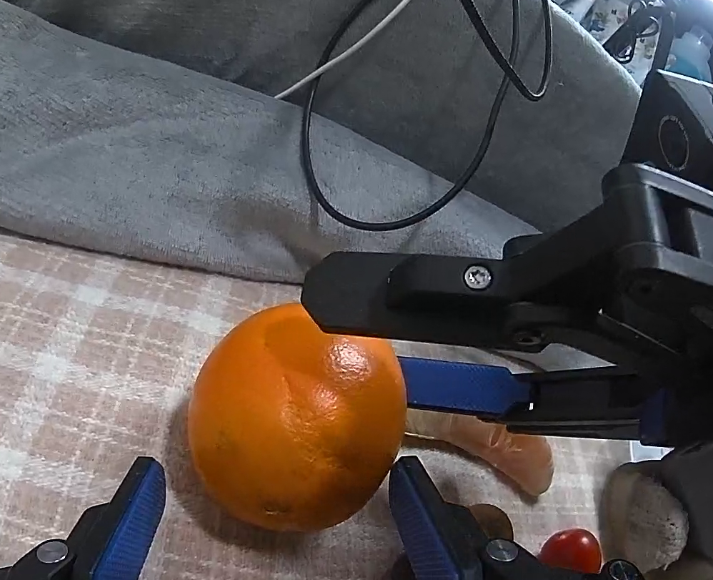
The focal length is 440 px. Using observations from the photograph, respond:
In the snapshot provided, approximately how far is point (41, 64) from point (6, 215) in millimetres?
73

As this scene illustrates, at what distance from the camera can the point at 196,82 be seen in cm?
18.4

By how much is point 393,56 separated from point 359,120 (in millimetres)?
41

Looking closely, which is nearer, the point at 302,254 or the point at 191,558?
the point at 191,558

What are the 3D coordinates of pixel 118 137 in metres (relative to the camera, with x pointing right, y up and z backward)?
(-0.101, 0.071, -0.166)

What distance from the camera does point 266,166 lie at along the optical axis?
19.3 cm

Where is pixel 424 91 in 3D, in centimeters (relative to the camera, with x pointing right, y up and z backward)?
(4.0, 10.7, -22.0)

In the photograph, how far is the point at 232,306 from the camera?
0.611ft

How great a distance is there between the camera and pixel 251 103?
196 mm

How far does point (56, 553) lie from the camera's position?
57 millimetres

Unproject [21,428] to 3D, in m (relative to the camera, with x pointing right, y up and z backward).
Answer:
(-0.103, -0.041, -0.102)

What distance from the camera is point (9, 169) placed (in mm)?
139

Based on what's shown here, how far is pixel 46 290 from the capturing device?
0.14 meters

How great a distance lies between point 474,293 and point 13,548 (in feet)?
0.44

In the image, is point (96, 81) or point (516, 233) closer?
point (96, 81)

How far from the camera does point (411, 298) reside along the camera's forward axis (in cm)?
8.9

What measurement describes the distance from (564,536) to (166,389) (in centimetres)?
18.5

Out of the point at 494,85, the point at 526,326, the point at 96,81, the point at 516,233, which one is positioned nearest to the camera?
the point at 526,326

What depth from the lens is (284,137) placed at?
7.86 inches

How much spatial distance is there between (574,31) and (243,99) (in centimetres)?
18.9

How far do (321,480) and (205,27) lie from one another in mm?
207

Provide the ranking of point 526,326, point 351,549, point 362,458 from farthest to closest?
point 351,549 > point 362,458 > point 526,326
